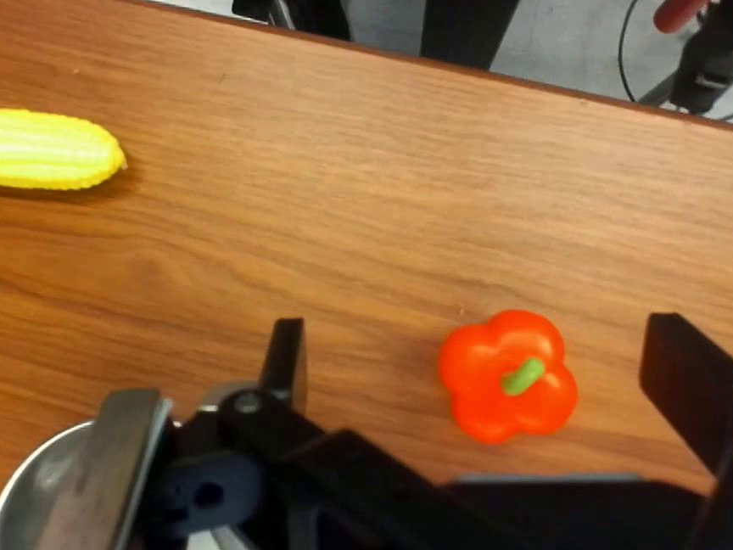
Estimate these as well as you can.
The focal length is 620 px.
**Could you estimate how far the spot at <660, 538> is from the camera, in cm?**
Around 8.4 cm.

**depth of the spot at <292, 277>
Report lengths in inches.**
About 11.6 in.

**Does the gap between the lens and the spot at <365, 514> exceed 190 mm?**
nope

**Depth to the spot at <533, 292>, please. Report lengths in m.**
About 0.289 m.

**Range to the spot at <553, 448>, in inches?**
11.4 in.

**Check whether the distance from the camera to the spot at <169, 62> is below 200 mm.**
nope

